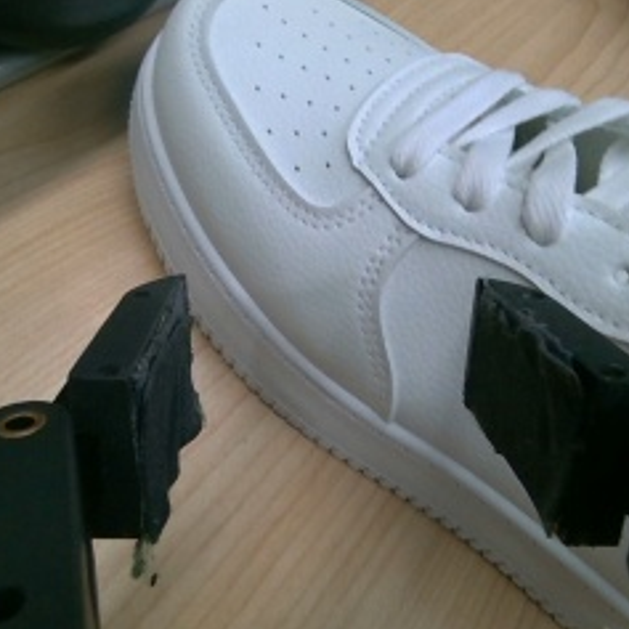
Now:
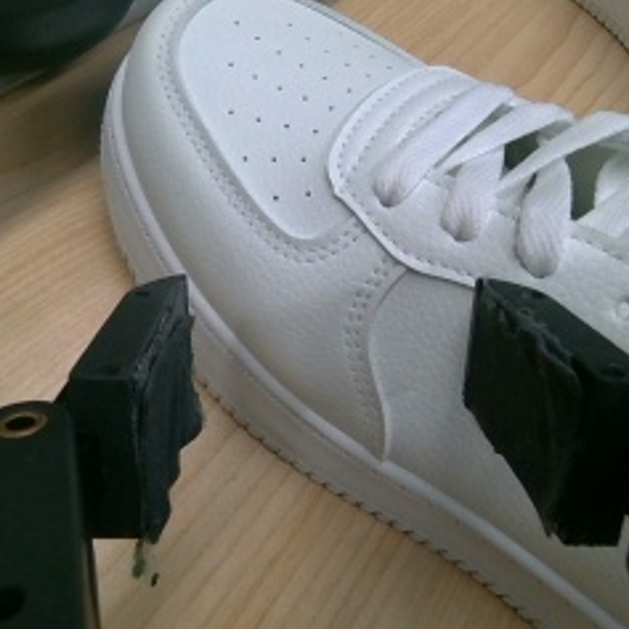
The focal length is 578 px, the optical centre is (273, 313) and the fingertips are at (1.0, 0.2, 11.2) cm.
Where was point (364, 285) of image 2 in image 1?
[378, 251]
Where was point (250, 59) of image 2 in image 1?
[277, 41]
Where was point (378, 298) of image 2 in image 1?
[390, 264]
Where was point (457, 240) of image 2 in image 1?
[467, 210]
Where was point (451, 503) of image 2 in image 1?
[451, 465]
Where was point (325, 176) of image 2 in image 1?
[344, 149]
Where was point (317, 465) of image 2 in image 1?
[324, 430]
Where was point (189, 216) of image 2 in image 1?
[214, 184]
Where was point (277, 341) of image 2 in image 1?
[292, 303]
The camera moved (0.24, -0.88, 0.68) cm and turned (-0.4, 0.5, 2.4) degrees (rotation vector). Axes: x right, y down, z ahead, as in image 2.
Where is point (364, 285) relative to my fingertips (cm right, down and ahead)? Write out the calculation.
Same point in image 1: (378, 251)
Lens distortion: small
Corrected for the turn = (378, 251) rotated by (0.4, -0.5, -2.4) degrees = (370, 243)
Disparity in y = 243 - 285 = -42 px
Pixels from centre = 243 - 313 = -70 px
Depth = (focal length * move down - pixels from centre * move ahead) / disparity = (578 * (-0.88) - (-70) * 0.68) / (-42) = (-508.64 - (-47.6)) / (-42) = -461.04 / (-42) = 11.0 cm
Right of the camera = (x - centre x) * depth / focal length = (364 - 273) * 11.0 / 578 = 1.7 cm
Down from the camera = (y - centre y) * depth / focal length = (285 - 313) * 11.0 / 578 = -0.5 cm
Offset = (right, down, depth) - fingertips = (1.7, -0.5, 11.0) - (1.0, 0.2, 11.2) = (0.7, -0.7, -0.2) cm
If I closed now, would that point be between the fingertips? yes
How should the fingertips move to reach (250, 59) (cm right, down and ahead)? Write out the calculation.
Same point in image 1: (277, 41)
Lens distortion: small
Corrected for the turn = (277, 41) rotated by (0.4, -0.5, -2.4) degrees = (260, 36)
Disparity in y = 36 - 59 = -23 px
Pixels from centre = 36 - 313 = -277 px
Depth = (focal length * move down - pixels from centre * move ahead) / disparity = (578 * (-0.88) - (-277) * 0.68) / (-23) = (-508.64 - (-188.36)) / (-23) = -320.28 / (-23) = 13.9 cm
Right of the camera = (x - centre x) * depth / focal length = (250 - 273) * 13.9 / 578 = -0.6 cm
Down from the camera = (y - centre y) * depth / focal length = (59 - 313) * 13.9 / 578 = -6.1 cm
Offset = (right, down, depth) - fingertips = (-0.6, -6.1, 13.9) - (1.0, 0.2, 11.2) = (-1.6, -6.3, 2.7) cm
If I closed now, would that point be between the fingertips? no
